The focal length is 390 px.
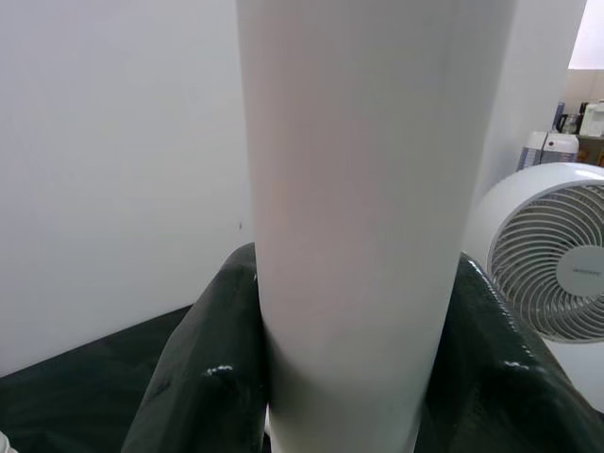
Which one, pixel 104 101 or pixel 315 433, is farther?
pixel 104 101

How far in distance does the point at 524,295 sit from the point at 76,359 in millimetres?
638

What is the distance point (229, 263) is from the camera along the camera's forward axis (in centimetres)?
7.2

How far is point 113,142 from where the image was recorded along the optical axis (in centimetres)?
43.3

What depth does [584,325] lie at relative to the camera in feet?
1.841

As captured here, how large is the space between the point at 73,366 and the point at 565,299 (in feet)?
2.233

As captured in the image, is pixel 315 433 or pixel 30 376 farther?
pixel 30 376

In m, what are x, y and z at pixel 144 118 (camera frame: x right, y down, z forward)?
(-0.184, -0.123, 0.450)

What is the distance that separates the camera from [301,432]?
6.9 centimetres

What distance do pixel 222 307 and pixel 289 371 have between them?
0.053 ft

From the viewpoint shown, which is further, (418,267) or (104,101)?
(104,101)

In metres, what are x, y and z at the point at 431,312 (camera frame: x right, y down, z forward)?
(0.020, 0.014, 0.060)

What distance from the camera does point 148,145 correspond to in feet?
1.506

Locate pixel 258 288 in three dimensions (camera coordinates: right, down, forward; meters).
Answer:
(-0.008, 0.011, 0.067)

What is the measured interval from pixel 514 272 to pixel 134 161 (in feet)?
1.859

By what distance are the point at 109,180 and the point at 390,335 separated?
1.476ft

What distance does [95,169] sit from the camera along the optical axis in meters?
0.426

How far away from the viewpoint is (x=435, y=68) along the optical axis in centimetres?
5.6

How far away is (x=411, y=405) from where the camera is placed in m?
0.066

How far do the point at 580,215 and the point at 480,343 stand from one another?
592 millimetres

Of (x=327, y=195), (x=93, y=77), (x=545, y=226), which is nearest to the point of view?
(x=327, y=195)

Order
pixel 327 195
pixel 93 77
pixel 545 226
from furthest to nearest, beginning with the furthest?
pixel 545 226 > pixel 93 77 > pixel 327 195

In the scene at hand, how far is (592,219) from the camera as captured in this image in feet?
1.707
